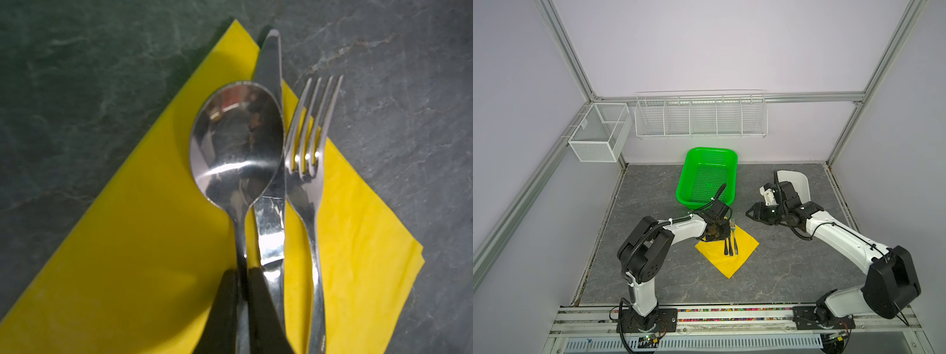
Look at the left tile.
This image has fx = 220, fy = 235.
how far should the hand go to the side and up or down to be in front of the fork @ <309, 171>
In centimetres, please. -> 3.4 to the right / 3.8 up
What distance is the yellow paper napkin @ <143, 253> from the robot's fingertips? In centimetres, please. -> 4.1
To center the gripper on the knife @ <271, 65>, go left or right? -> right
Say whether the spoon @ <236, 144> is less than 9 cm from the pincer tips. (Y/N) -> Y
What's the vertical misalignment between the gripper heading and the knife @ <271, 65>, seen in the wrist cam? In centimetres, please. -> 8.1 up
